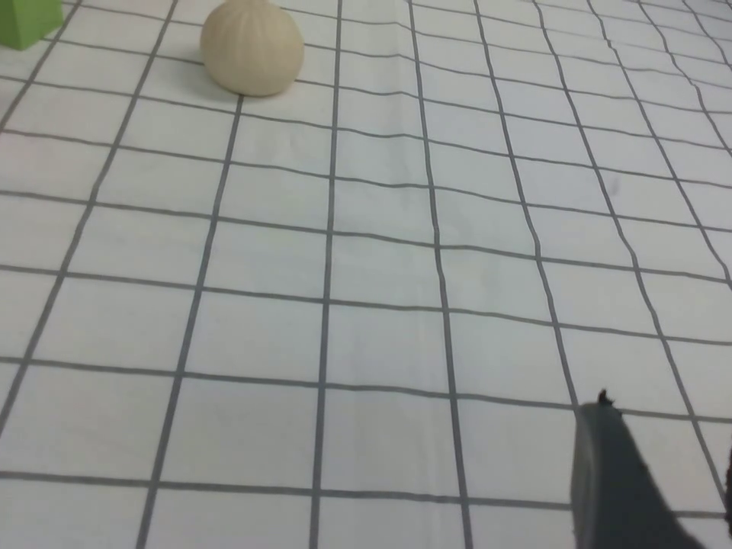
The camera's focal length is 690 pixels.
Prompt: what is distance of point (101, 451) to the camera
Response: About 0.217 m.

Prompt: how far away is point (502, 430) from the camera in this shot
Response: About 0.243 m.

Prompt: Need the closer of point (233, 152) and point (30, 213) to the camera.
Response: Point (30, 213).

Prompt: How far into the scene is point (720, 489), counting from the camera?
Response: About 0.238 m.

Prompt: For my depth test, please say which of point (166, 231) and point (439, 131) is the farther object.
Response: Point (439, 131).

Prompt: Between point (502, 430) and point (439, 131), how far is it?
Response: About 0.184 m.

